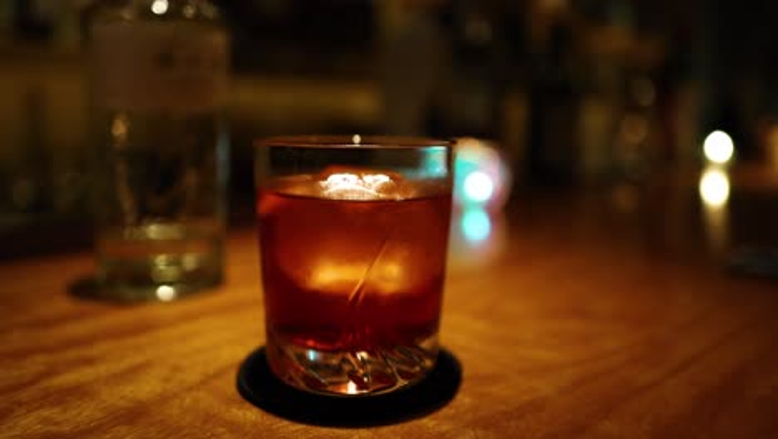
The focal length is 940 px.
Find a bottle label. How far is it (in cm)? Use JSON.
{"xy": [158, 65], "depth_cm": 53.5}
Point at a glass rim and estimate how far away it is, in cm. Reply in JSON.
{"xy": [353, 142], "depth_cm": 41.3}
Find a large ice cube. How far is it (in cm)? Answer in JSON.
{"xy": [361, 185], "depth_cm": 39.9}
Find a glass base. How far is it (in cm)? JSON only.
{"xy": [351, 368], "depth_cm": 39.0}
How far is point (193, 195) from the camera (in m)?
0.569
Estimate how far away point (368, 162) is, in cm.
40.5
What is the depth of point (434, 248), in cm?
41.8
